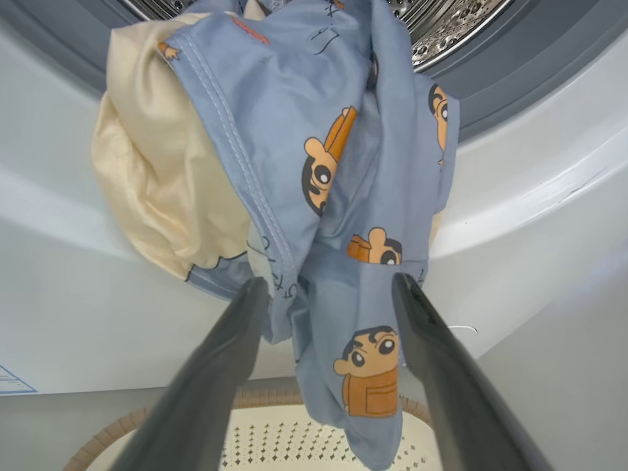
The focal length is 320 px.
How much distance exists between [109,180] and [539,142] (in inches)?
9.14

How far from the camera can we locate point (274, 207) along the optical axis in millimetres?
113

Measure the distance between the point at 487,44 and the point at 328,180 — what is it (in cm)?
13.9

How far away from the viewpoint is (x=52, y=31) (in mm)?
116

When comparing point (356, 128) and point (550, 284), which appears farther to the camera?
point (550, 284)

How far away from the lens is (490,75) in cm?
15.4

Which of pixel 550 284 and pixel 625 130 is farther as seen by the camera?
pixel 550 284

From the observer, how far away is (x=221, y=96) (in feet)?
0.364

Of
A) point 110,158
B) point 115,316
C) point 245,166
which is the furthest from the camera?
point 115,316

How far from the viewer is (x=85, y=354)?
10.30 inches

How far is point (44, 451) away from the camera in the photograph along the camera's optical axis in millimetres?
308

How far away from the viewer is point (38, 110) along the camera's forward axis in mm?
132

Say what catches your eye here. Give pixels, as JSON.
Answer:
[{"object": "drum", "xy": [457, 27]}]

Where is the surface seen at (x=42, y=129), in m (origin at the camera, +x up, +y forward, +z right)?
(0.045, 0.138, -0.115)

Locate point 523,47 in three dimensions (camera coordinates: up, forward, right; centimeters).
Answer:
(9.6, 14.9, 10.7)

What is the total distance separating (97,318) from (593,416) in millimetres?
591

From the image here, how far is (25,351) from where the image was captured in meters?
0.246

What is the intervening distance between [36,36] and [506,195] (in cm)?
24.9
